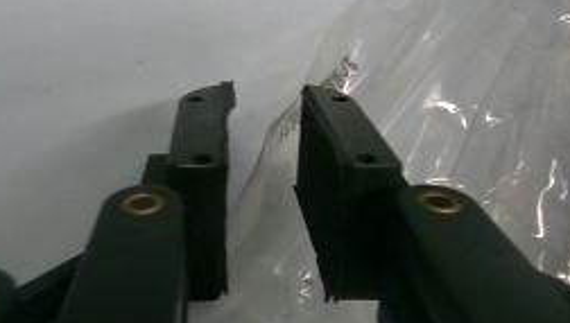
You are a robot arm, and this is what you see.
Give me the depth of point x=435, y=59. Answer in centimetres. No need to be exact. From the viewpoint of this photo, point x=435, y=59 is 15 cm away.
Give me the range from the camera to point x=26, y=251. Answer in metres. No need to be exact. Looking through the camera, point x=26, y=251 is about 0.08 m away.
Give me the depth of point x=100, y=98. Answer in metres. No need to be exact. Point x=100, y=98 appears at a camera distance of 0.10 m.
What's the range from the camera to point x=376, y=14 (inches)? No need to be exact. The z-distance from the camera to point x=376, y=14 is 6 in.
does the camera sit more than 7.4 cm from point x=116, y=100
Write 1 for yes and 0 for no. 1
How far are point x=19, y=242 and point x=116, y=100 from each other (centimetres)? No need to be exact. distance from point x=19, y=242 to point x=116, y=100 is roughly 4 cm
